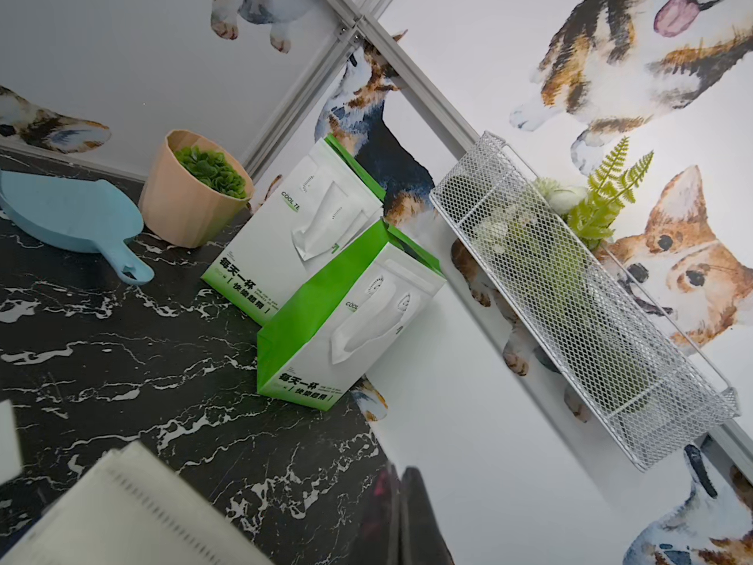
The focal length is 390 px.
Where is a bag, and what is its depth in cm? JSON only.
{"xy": [343, 318], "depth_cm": 46.7}
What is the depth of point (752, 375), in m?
0.46
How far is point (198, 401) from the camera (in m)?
0.44
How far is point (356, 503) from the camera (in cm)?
52.0
